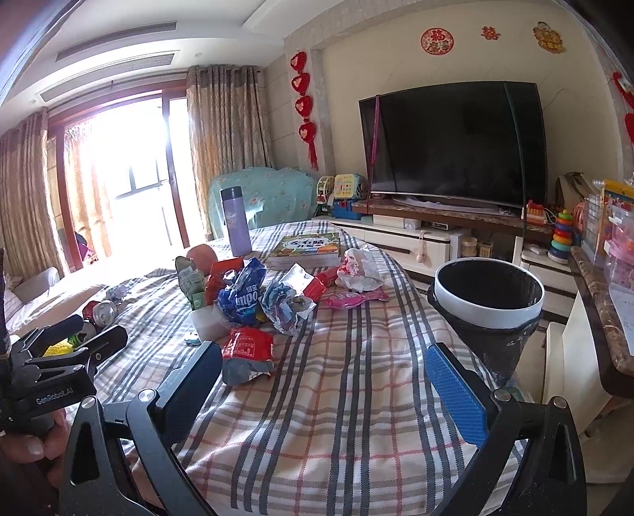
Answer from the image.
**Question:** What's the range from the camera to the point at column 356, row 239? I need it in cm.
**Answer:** Somewhere near 66.8 cm.

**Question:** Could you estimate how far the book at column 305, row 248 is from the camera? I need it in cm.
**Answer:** Its depth is about 57.7 cm.

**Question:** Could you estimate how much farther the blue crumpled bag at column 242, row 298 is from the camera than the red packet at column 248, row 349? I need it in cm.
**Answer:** Depth difference is 5.5 cm.

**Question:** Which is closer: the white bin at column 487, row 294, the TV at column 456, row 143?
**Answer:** The white bin sits closer.

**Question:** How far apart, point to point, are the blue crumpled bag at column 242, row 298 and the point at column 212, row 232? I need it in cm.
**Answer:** 236.3 cm or so.

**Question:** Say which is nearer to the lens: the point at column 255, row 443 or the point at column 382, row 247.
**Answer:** That would be the point at column 255, row 443.

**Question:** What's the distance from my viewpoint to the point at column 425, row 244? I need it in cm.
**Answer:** Close to 127.5 cm.

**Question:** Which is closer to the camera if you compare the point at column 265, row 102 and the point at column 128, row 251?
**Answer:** Going with the point at column 265, row 102.

